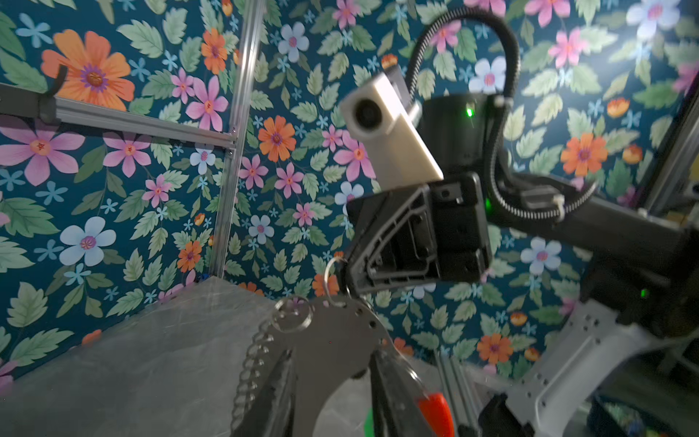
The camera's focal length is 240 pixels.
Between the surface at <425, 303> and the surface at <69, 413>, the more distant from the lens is the surface at <425, 303>.
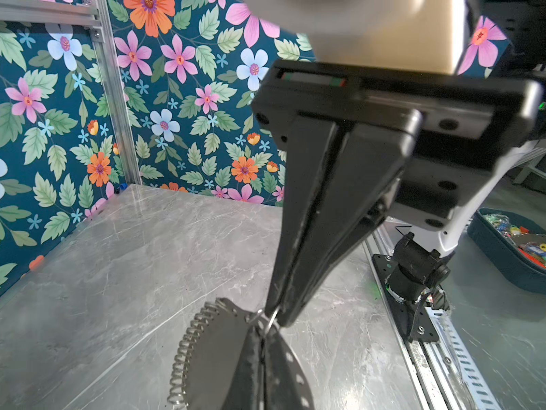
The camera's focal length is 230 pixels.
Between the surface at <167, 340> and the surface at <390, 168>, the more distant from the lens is the surface at <167, 340>.
